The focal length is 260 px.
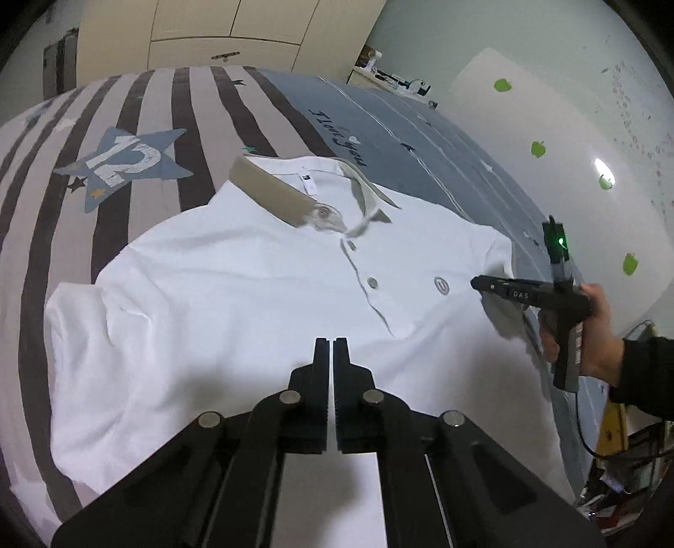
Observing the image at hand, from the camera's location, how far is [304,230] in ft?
0.871

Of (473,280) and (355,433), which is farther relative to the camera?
(473,280)

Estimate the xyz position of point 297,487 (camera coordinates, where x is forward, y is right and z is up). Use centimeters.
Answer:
(13.9, -2.4, -15.2)

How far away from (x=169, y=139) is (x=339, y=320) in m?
0.347

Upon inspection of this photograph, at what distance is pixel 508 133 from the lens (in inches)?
33.72

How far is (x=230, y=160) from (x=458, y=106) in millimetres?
1279

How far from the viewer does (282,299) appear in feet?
0.715

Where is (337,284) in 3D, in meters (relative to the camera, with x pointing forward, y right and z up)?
(0.248, 0.007, -0.007)

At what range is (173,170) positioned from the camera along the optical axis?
259 mm

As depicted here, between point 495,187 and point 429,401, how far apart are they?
765 millimetres

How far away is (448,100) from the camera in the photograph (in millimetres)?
1030

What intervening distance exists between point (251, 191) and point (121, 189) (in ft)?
0.540

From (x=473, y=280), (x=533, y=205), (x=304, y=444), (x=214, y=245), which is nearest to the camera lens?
(x=304, y=444)

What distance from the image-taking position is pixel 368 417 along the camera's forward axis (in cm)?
7.4

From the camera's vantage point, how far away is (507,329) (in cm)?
31.0

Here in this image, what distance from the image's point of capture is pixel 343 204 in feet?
0.995

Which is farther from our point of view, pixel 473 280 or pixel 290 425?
pixel 473 280
